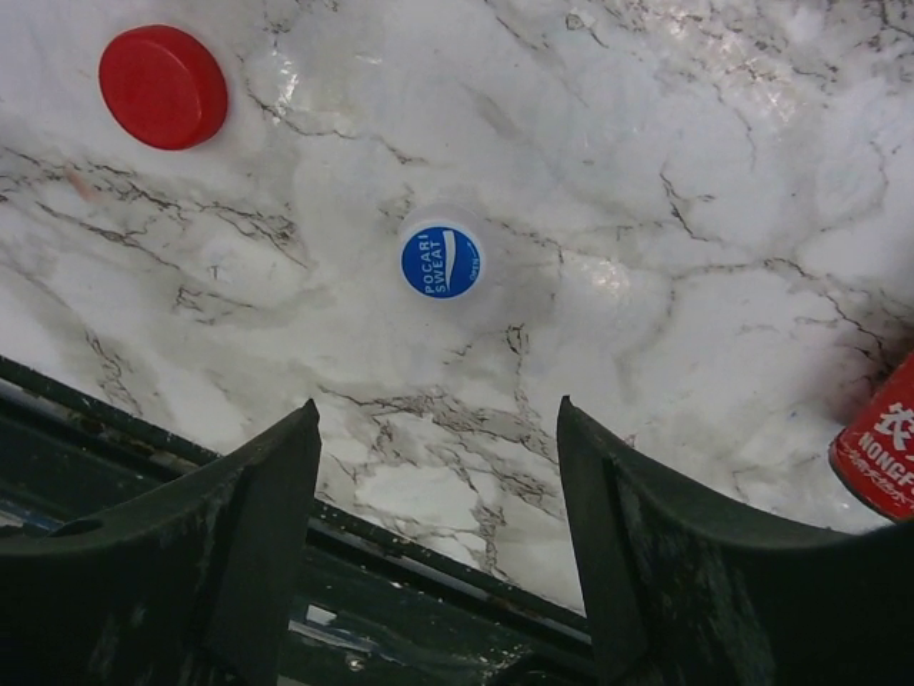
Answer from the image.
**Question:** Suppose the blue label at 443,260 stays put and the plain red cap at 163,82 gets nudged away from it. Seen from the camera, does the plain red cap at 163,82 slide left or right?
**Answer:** left

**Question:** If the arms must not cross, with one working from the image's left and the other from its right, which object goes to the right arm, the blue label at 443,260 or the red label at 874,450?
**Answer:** the red label

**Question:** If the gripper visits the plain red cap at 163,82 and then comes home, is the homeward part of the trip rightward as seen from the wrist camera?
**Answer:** yes

